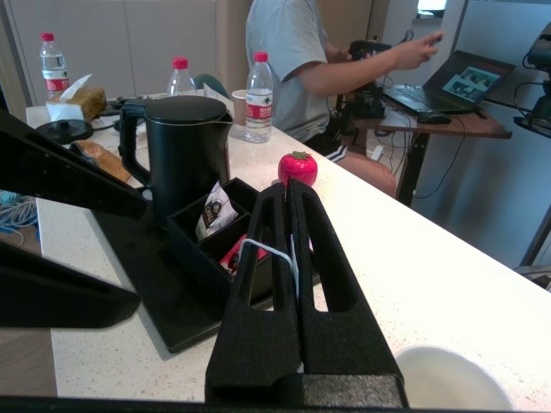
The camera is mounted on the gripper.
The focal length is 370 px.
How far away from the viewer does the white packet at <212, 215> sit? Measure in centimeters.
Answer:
51cm.
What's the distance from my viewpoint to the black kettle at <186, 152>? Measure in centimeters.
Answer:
52cm.
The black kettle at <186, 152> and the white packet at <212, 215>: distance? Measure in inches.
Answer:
4in.
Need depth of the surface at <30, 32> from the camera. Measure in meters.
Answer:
1.74m.
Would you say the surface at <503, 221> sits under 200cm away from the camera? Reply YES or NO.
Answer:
YES.
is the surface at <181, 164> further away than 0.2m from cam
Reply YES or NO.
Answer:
YES.
